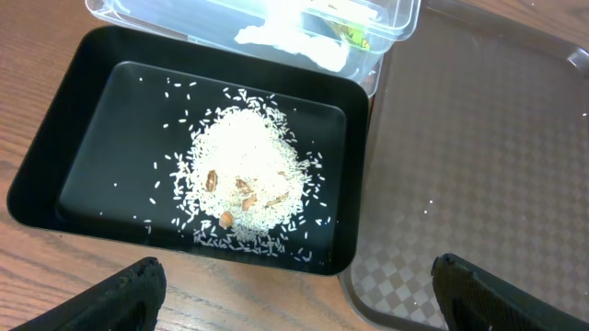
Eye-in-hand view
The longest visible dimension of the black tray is 0.27 m.
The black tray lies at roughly 0.29 m from the camera.
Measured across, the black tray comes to 0.19 m.
